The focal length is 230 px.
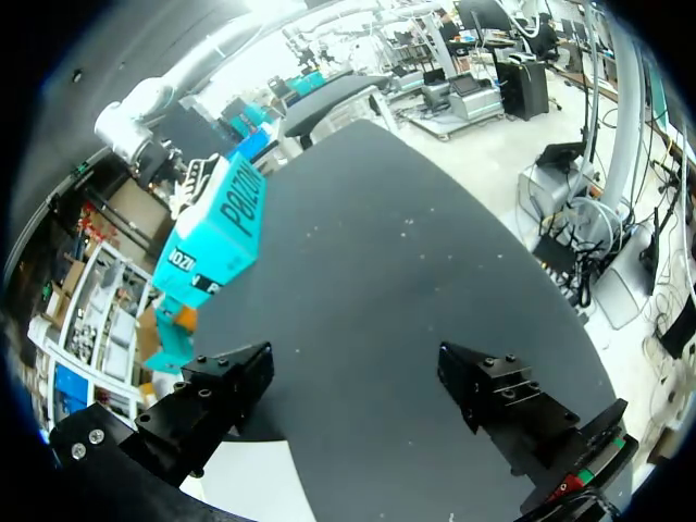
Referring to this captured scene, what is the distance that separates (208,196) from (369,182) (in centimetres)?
36.8

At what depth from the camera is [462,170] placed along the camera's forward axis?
1308 millimetres

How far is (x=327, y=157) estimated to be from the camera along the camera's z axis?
1.922ft

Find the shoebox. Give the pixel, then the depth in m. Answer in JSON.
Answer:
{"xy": [213, 234], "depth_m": 0.392}

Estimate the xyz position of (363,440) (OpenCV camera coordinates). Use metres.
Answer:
(0.010, 0.189, 0.198)

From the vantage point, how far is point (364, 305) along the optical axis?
29.1cm

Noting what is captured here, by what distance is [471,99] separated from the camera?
128.6 centimetres

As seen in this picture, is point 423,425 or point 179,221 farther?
point 179,221

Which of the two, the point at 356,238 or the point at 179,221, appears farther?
the point at 179,221

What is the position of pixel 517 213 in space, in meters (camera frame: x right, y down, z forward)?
(0.788, -0.260, 0.894)

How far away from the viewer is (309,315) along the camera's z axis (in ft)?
1.06

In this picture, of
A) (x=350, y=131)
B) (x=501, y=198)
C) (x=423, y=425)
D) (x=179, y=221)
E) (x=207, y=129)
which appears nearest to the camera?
(x=423, y=425)

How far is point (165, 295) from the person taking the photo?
1.15m

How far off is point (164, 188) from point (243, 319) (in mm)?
3654

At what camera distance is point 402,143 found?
1.499ft

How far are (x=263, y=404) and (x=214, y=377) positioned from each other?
0.29 metres

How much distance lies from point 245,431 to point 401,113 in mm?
2709

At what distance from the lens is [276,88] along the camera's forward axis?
3891 mm
